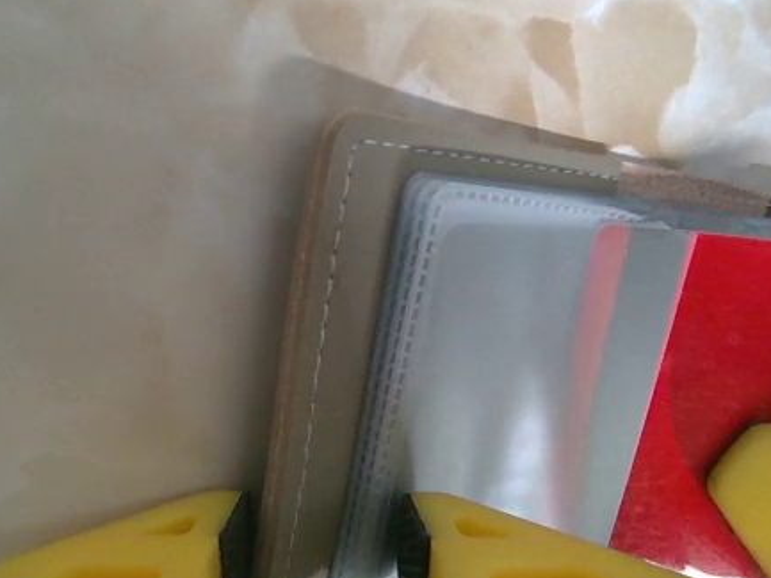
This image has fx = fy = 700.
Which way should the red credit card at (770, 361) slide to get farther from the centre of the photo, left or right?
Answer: Right.
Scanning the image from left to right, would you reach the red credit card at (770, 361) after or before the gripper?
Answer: After.
